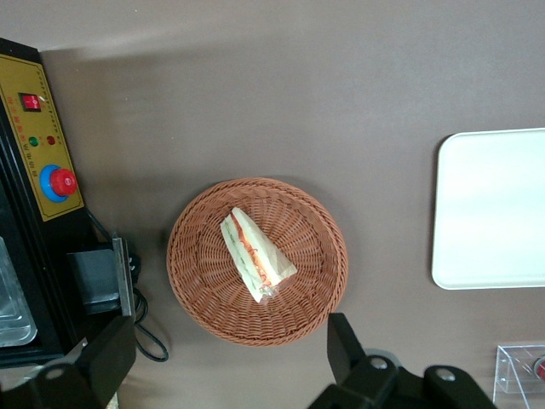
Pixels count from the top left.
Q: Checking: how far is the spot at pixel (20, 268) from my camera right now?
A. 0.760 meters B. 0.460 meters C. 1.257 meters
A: B
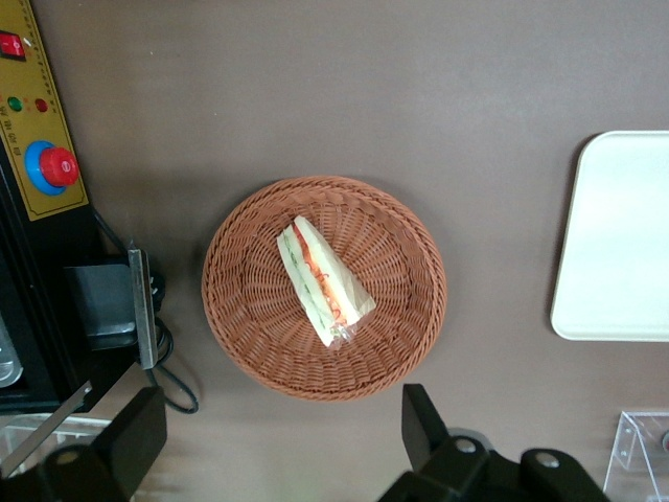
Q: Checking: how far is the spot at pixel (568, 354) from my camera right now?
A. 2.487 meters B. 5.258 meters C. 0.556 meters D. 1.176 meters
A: C
